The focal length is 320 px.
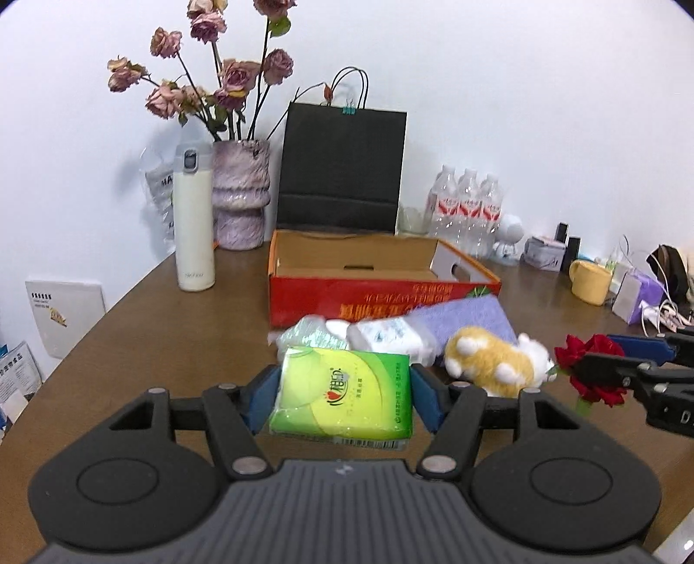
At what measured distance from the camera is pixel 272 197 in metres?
0.725

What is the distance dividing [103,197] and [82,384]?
2.262ft

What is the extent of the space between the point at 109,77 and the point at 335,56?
62.0 cm

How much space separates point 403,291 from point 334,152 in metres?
0.372

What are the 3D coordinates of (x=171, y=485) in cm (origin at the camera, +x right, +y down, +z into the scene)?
(-3.3, 3.7, 4.7)

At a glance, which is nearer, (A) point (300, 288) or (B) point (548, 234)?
(A) point (300, 288)

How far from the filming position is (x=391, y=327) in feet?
1.149

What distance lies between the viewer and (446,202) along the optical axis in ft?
2.407

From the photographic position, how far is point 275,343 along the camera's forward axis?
1.250 feet

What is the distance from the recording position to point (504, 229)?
76.6 cm

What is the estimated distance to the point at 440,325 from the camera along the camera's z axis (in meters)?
0.382

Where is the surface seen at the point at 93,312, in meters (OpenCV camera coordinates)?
(-0.832, 0.069, 0.829)

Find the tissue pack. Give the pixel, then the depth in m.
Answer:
(343,393), 0.127 m

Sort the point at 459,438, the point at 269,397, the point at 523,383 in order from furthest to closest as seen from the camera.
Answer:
the point at 523,383, the point at 269,397, the point at 459,438

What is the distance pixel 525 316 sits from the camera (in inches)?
20.06

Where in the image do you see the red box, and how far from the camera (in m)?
(373, 300), 0.412 m

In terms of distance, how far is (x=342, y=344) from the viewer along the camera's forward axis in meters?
0.311

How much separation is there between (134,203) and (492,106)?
0.977 m
